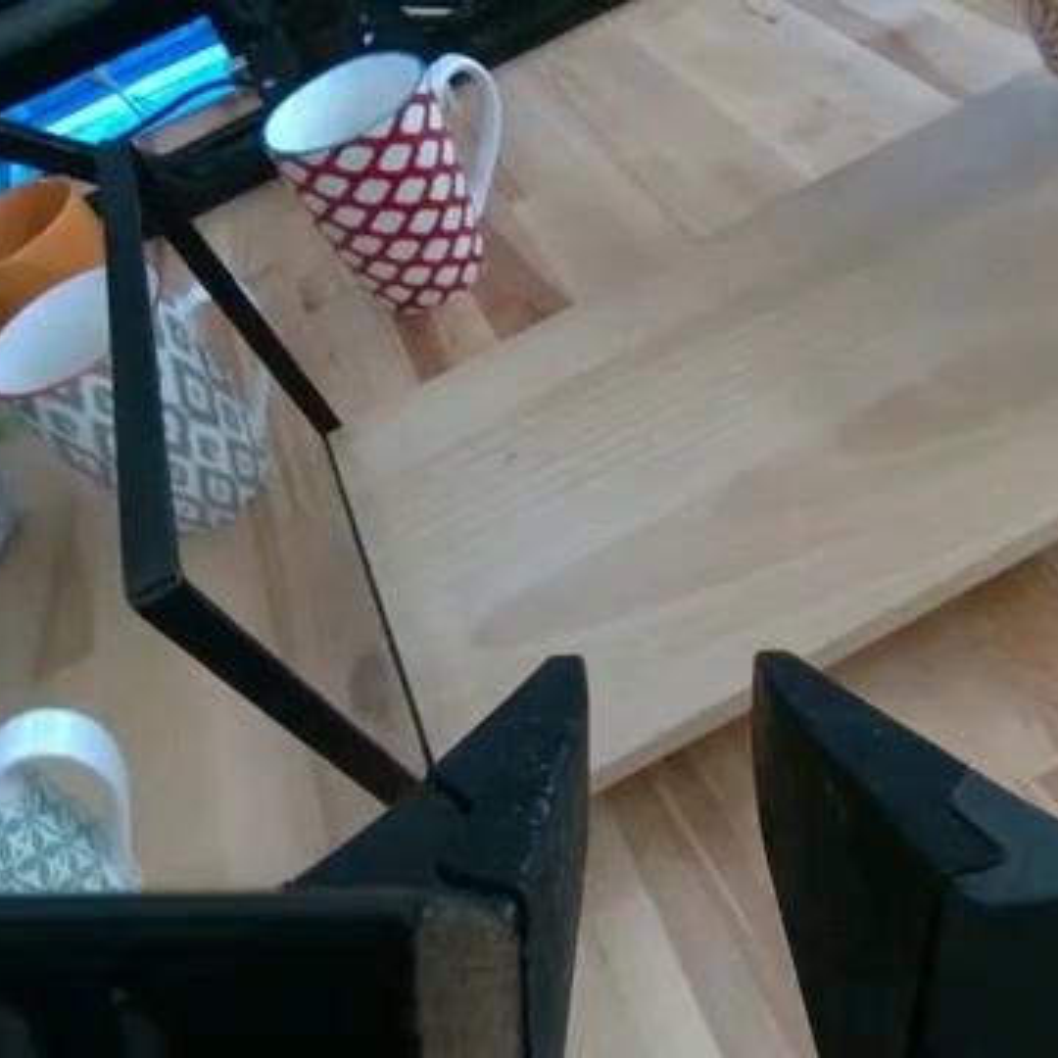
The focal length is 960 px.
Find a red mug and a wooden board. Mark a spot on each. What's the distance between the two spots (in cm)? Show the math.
Red mug: pixel (360, 142), depth ≈ 43.1 cm
Wooden board: pixel (783, 442), depth ≈ 32.4 cm
Offset across the image ≈ 22.3 cm
Depth offset = 43.1 − 32.4 = 10.7 cm
Distance = √(offset across the image² + depth offset²) = √(22.3² + 10.7²) = 24.7 cm
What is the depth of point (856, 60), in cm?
53.9
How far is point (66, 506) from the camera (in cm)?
49.7
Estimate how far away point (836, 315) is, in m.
0.355
